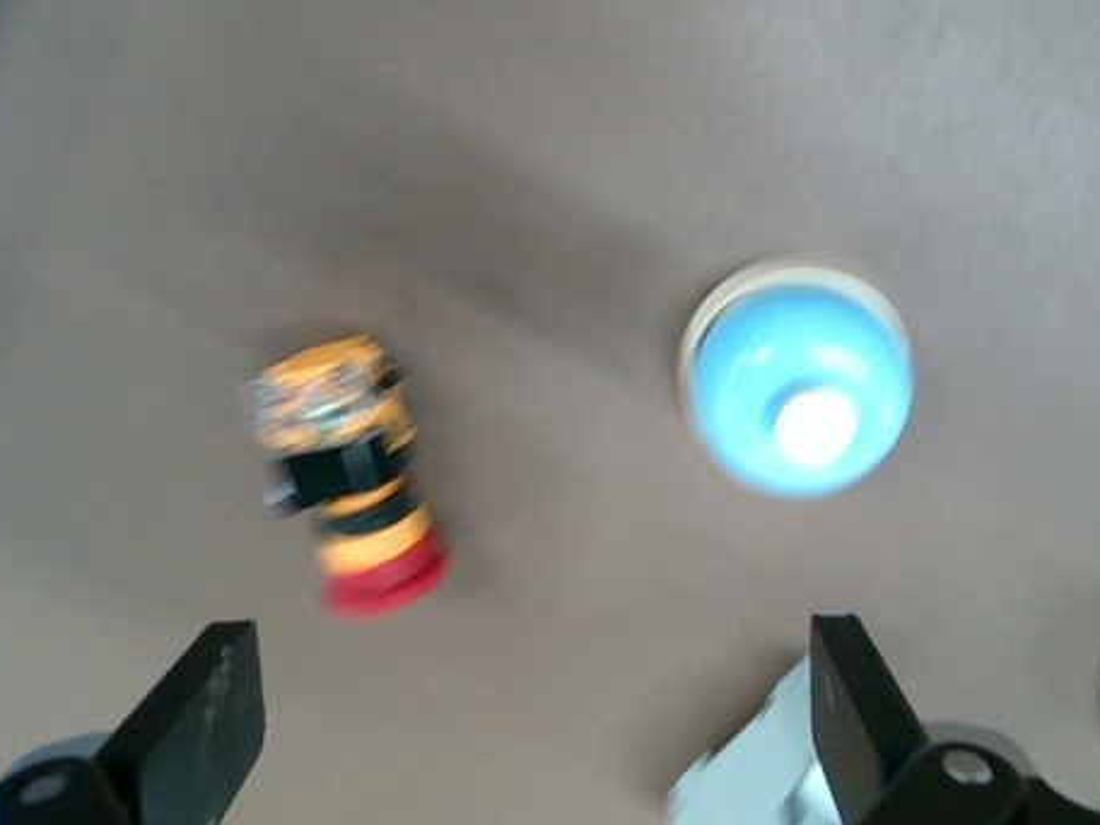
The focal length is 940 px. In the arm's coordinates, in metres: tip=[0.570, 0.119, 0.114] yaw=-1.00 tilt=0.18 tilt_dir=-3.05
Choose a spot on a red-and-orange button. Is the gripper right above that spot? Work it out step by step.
Red-and-orange button: at (350, 469)
Spot straight below the gripper: (590, 380)
Gap right in the image: about -0.065 m
Gap up in the image: about -0.016 m
Image right, in the arm's axes = (cos(yaw), sin(yaw)) = (cos(-1.00), sin(-1.00)) = (0.540, -0.841)
Image up, in the arm's axes = (-sin(yaw), cos(yaw)) = (0.841, 0.540)
Move = gap right * image right + gap up * image up = -0.065 * (0.540, -0.841) + (-0.016) * (0.841, 0.540) = (-0.049, 0.046) m
New position = tip + move = (0.570, 0.119) + (-0.049, 0.046) = (0.521, 0.165) m
Length of the move = sqrt((-0.049)^2 + 0.046^2) = 0.067 m
Lined up (within 0.02 m)? 0.067 >= 0.02, so no
